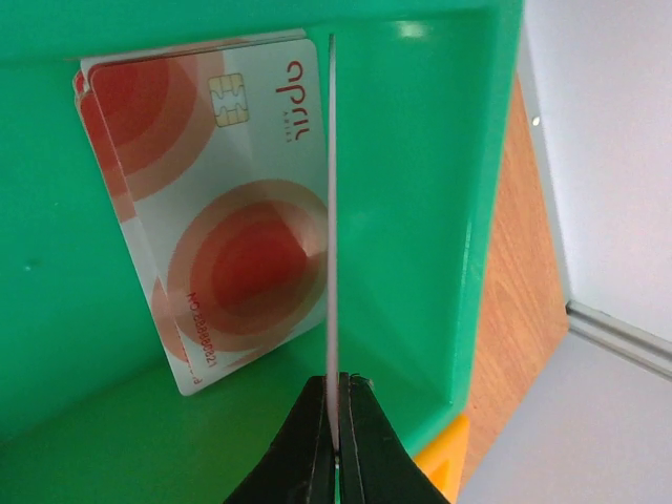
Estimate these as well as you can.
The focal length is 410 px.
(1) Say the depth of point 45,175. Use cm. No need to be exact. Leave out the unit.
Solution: 10
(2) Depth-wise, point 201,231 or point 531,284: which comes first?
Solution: point 201,231
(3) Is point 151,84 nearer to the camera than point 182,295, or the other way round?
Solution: point 151,84
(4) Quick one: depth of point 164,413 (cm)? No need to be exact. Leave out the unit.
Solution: 12
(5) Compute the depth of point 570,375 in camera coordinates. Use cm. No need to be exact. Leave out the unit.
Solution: 45
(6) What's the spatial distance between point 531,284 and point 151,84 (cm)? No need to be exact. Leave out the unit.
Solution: 33
